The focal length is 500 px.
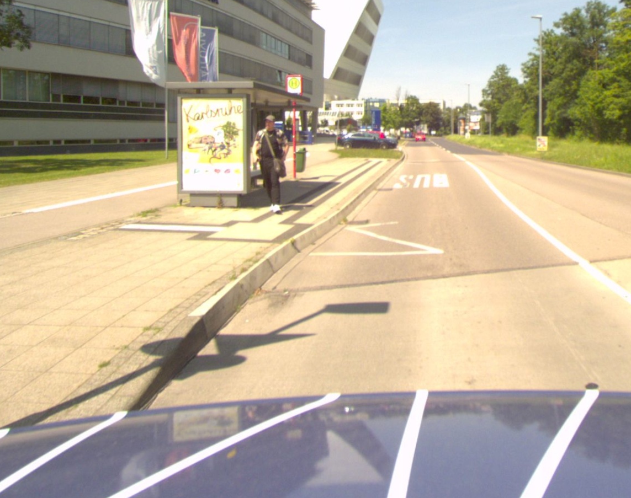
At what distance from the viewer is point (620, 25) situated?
38077 mm

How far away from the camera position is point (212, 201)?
32.6 feet

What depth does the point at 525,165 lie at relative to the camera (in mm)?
23292

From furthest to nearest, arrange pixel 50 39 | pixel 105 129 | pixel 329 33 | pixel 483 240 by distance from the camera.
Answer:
pixel 329 33 > pixel 105 129 > pixel 50 39 > pixel 483 240

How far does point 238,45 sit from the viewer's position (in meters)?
43.6

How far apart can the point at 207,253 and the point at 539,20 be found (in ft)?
92.7

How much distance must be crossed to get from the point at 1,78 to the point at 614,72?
4429 cm

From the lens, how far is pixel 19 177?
56.3 feet

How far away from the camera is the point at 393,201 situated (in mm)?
12702

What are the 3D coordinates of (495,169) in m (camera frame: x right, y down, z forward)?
(8.00, -3.35, 21.05)

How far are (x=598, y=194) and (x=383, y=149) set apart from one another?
68.4 feet

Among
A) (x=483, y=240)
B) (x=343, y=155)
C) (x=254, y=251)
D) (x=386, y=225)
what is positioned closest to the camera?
(x=254, y=251)

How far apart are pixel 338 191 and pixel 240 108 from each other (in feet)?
15.4

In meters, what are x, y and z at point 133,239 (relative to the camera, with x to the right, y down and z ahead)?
(-2.53, -0.21, 8.21)

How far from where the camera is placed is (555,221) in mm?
9020

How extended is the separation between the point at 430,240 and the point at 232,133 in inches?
164

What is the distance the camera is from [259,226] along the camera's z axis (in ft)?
29.9

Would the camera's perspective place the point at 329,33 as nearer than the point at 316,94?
No

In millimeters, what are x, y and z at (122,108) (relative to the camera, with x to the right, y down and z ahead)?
(-12217, -9358, 35095)

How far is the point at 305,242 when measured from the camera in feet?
25.9

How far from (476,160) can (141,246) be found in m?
22.4

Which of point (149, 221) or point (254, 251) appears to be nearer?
point (254, 251)

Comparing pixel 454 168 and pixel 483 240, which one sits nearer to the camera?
pixel 483 240
